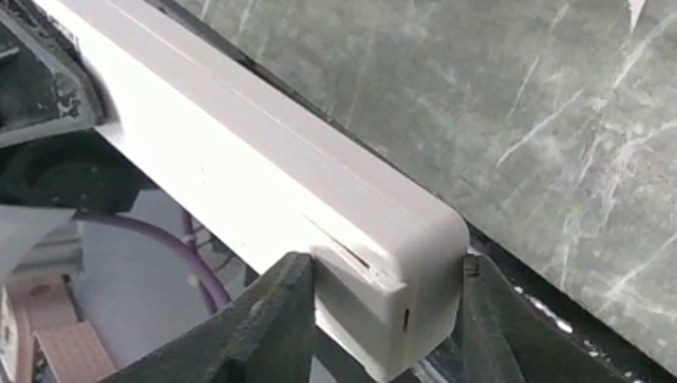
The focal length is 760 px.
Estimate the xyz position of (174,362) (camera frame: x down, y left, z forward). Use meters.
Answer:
(0.020, 0.019, 0.091)

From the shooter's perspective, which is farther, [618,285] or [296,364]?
[618,285]

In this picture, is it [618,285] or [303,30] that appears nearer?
[618,285]

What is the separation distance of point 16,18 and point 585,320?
0.215 m

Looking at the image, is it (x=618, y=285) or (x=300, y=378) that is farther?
(x=618, y=285)

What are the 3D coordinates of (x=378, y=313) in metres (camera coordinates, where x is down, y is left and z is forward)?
(0.022, -0.008, 0.138)

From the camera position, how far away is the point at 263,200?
0.511 feet

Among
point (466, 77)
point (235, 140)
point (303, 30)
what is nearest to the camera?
point (235, 140)

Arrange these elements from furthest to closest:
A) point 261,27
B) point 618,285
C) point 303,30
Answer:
point 261,27 → point 303,30 → point 618,285

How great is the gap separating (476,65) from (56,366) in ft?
1.786

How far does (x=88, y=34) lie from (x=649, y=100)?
0.178m

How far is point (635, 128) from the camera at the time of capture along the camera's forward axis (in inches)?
10.06

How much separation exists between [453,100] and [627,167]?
3.65 inches

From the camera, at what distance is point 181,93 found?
0.166 m

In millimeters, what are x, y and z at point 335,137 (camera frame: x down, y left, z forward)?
(-11, 0, 154)

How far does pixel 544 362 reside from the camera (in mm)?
86

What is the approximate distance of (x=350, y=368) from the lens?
0.405 m

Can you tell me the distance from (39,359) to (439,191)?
56.9cm

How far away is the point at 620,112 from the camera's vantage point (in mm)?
261

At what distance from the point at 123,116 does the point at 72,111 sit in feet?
0.052

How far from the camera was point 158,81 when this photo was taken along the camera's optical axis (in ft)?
0.565

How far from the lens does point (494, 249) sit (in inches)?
12.53

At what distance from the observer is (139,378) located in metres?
0.086
